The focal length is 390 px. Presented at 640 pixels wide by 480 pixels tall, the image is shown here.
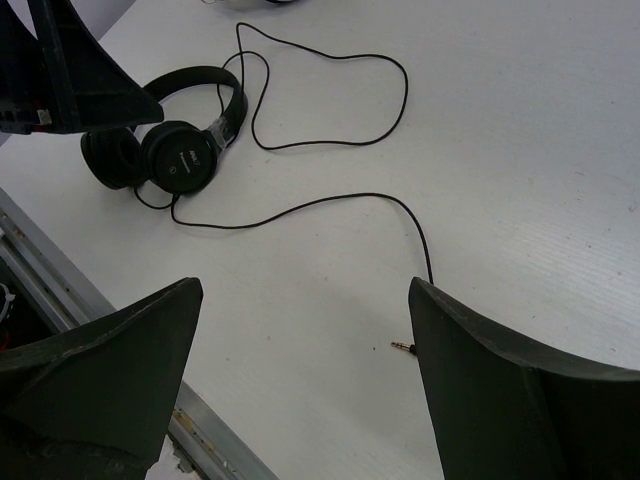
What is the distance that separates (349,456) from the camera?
0.257 m

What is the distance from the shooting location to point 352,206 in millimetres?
337

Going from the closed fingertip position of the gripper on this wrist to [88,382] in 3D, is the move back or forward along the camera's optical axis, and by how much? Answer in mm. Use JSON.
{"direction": "back", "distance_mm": 70}

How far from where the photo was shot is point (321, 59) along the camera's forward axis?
0.428m

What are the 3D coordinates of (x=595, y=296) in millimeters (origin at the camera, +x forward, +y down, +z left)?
(248, 32, -176)

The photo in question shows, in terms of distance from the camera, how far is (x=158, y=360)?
0.370 feet

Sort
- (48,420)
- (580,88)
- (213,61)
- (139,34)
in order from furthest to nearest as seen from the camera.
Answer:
(139,34), (213,61), (580,88), (48,420)

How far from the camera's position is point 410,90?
1.208 feet

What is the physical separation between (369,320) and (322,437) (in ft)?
0.285

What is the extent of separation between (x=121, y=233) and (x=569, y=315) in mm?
415

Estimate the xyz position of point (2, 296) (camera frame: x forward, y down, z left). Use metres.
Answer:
(0.405, 0.053, 0.333)

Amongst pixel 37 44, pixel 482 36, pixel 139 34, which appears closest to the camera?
pixel 37 44

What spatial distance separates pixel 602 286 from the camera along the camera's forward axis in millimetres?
249

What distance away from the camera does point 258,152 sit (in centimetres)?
40.0

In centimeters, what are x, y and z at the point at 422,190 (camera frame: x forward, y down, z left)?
(32.1, -4.5, -8.3)

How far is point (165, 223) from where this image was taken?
40.3cm

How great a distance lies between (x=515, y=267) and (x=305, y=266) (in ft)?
0.520

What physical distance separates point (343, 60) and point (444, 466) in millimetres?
402

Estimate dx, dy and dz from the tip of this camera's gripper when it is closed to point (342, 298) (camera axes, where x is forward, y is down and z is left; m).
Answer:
(0.155, 0.024, -0.023)

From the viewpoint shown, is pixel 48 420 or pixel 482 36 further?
pixel 482 36

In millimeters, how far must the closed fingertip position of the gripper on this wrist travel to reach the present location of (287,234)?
200

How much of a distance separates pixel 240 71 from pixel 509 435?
1.579 feet

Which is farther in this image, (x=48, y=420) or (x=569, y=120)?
(x=569, y=120)

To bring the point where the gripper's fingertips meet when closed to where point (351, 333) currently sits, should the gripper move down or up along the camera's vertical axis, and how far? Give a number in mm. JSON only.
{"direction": "down", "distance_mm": 48}

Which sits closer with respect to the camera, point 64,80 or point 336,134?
point 64,80

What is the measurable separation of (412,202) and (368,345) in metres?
0.120

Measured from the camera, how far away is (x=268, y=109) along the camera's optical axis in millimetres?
423
